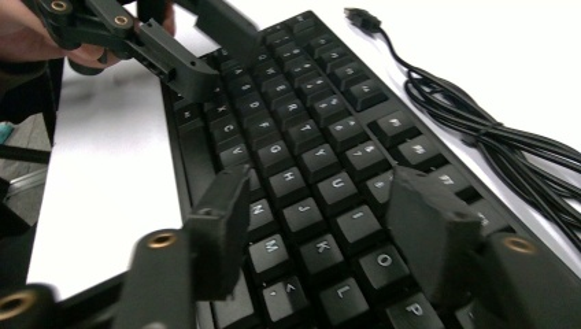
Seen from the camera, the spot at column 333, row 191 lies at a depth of 13 cm.
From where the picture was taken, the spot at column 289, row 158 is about 15 cm away.
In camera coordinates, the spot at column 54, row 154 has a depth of 22 cm.
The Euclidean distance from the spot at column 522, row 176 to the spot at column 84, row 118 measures 29 cm.
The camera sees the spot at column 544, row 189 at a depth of 12 cm.
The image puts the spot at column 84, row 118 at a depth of 23 cm.
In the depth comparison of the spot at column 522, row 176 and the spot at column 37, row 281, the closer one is the spot at column 522, row 176.
